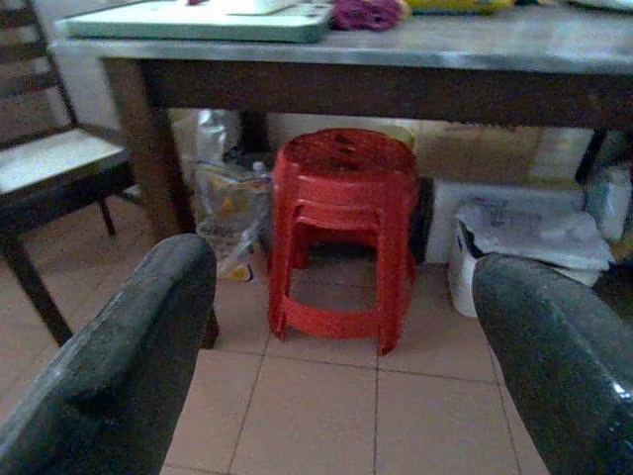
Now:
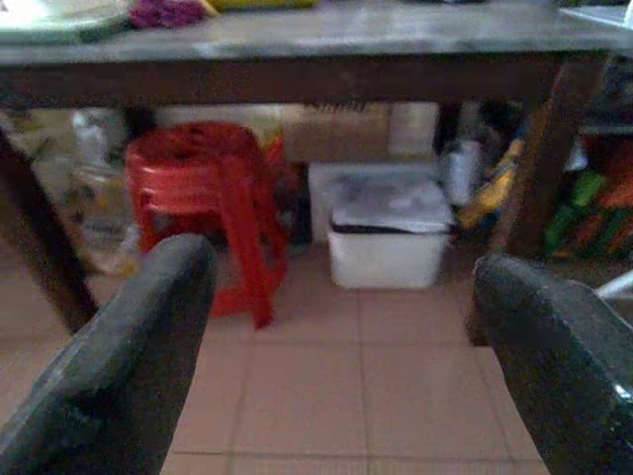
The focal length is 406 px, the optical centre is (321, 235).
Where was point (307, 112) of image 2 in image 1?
[451, 126]
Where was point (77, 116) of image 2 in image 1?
[204, 113]
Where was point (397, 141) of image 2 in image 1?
[539, 164]
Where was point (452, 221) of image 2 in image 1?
[611, 259]
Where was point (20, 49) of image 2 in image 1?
[243, 47]
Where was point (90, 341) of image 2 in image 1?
on the gripper
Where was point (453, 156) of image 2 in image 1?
[606, 186]
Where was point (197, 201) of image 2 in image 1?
[355, 217]
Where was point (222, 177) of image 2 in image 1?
[385, 194]
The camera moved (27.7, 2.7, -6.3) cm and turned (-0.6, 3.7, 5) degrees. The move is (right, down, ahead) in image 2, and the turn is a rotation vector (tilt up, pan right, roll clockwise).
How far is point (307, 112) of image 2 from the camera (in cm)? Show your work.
In image 1: (451, 126)
Lens distortion: small
With the camera's turn undone = (451, 126) rotated by (0.6, -3.7, -5) degrees = (413, 114)
Shift in x = 413 − 307 = 106 px
Pixels from centre = 413 − 321 = 92 px
Depth = (focal length × move right − pixels from centre × move ahead) / shift = (406 × 27.7 − 92 × (-6.3)) / 106 = (11246.2 − (-579.6)) / 106 = 11825.8 / 106 = 111.6 cm
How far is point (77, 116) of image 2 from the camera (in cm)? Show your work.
In image 1: (204, 113)
Lens distortion: small
With the camera's turn undone = (204, 113) rotated by (0.6, -3.7, -5) degrees = (164, 118)
Shift in x = 164 − 77 = 87 px
Pixels from centre = 164 − 321 = -157 px
Depth = (focal length × move right − pixels from centre × move ahead) / shift = (406 × 27.7 − (-157) × (-6.3)) / 87 = (11246.2 − 989.1) / 87 = 10257.1 / 87 = 117.9 cm
